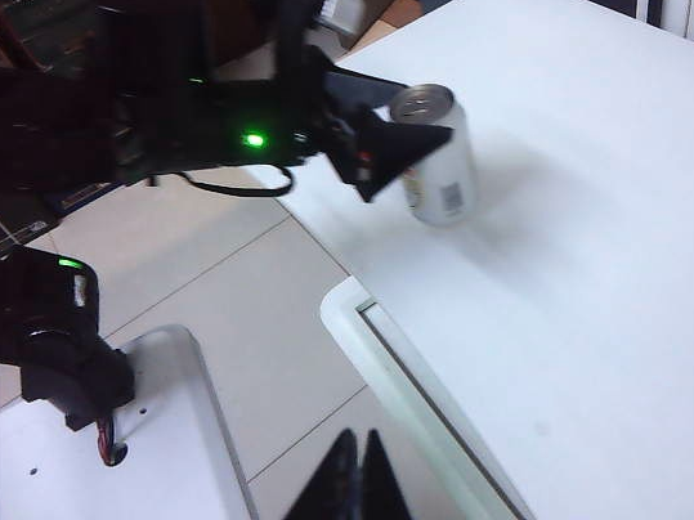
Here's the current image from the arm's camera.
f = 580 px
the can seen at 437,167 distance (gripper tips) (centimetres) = 37.7
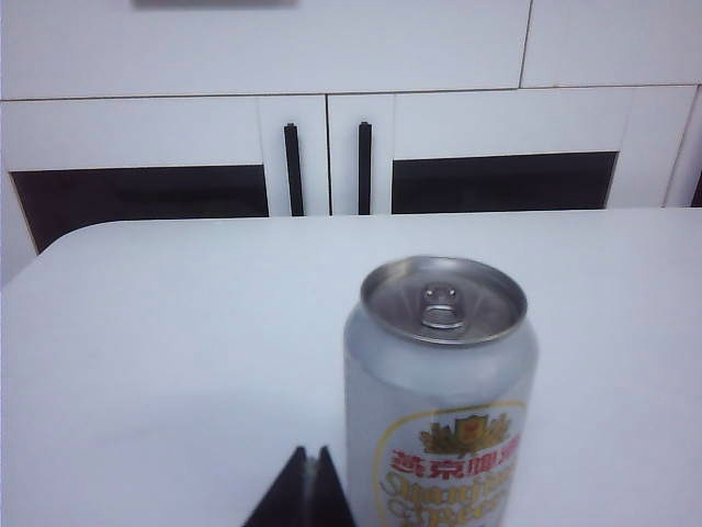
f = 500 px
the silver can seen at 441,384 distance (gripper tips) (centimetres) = 6.8
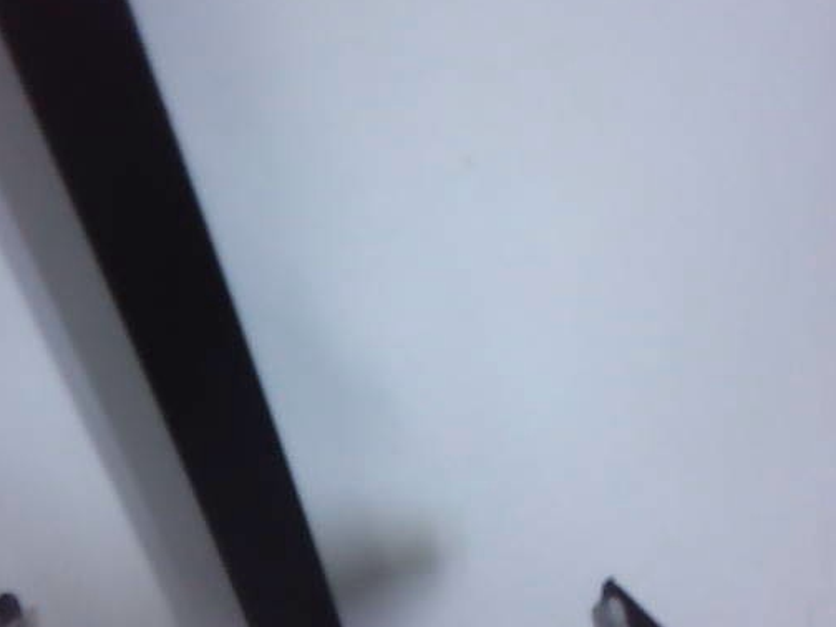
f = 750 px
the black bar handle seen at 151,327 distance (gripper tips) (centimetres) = 4.2
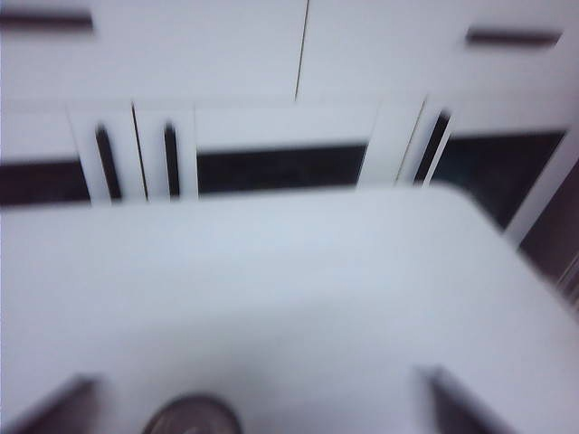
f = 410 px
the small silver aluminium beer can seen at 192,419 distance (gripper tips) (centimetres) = 15.8
